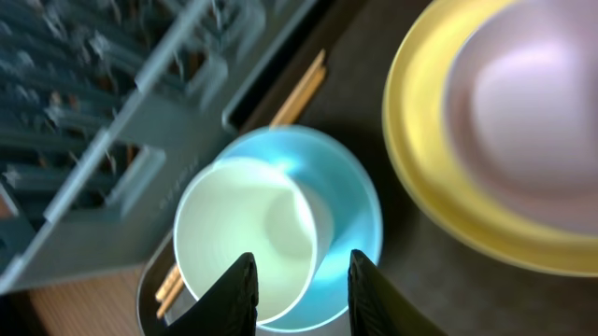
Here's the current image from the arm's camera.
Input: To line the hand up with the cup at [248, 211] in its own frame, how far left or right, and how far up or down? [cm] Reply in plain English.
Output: In the tool frame, pointing the fingers straight at the cup at [248, 211] calls for a shift of 2.8cm left and 2.3cm down.
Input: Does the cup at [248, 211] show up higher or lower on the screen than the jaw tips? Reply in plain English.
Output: The cup at [248, 211] is higher in the image.
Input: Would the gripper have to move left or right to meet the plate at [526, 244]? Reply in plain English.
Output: Pretty sure it's right.
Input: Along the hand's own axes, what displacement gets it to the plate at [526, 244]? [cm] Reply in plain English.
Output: The gripper should go 13.0cm right, 3.9cm down and 6.6cm forward.
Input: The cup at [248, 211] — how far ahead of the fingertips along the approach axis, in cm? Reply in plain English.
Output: 7.3cm from the fingertips.
